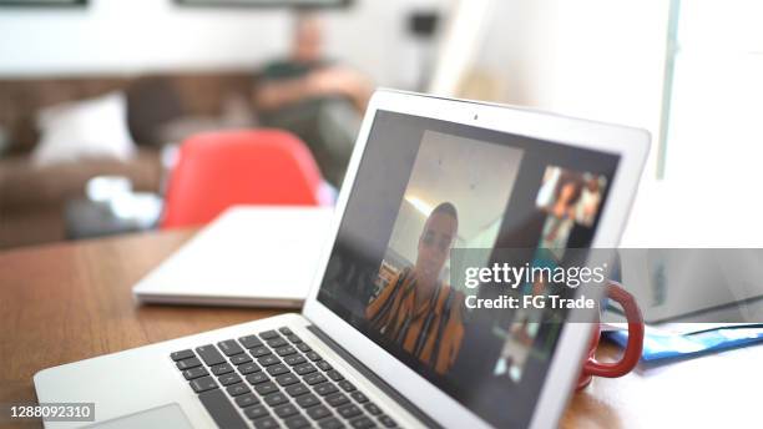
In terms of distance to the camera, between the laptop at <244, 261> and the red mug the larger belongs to the laptop.
